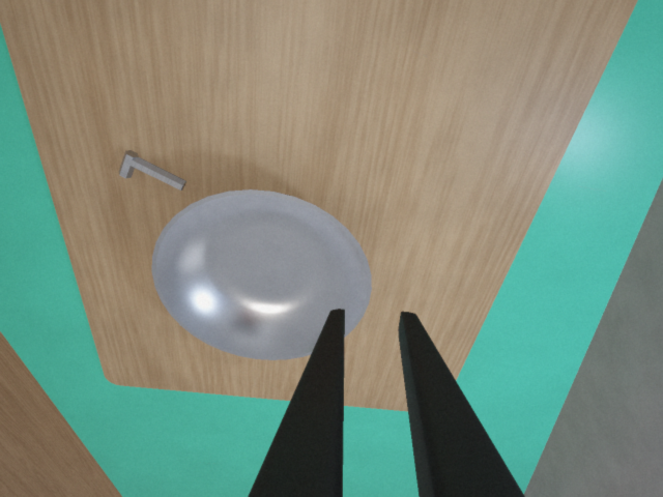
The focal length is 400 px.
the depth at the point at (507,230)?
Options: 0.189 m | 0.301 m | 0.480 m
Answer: 0.301 m
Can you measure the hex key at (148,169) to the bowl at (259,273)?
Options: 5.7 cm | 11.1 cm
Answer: 11.1 cm
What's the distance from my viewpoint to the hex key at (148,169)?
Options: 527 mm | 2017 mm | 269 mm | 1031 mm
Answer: 269 mm
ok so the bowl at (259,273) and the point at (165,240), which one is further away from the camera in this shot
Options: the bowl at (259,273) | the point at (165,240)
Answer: the bowl at (259,273)
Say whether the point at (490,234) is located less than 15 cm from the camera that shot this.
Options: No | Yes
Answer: No
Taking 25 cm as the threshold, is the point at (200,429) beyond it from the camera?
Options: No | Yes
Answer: Yes
